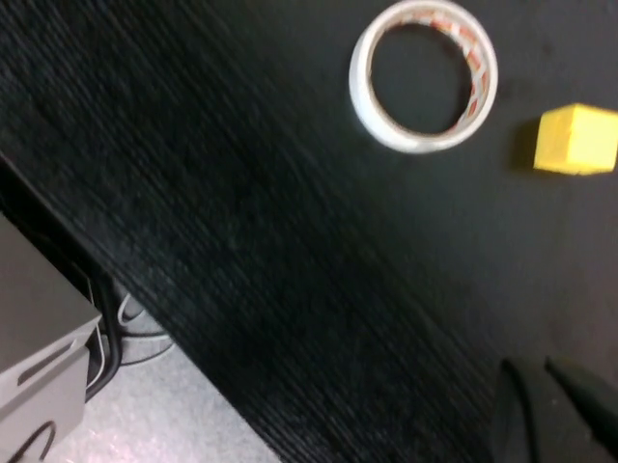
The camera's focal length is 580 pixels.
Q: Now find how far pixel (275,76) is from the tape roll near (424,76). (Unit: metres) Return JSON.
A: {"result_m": 0.106}
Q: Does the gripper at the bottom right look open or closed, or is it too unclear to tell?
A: Too unclear to tell
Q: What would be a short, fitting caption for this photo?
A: Tape roll and yellow block on black surface
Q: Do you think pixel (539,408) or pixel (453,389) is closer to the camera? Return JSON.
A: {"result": "pixel (539,408)"}
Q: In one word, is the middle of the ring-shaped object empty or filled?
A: Empty
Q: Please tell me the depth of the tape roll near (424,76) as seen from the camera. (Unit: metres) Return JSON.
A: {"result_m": 0.401}
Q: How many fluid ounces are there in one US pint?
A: There are 16 US fluid ounces in one US pint.
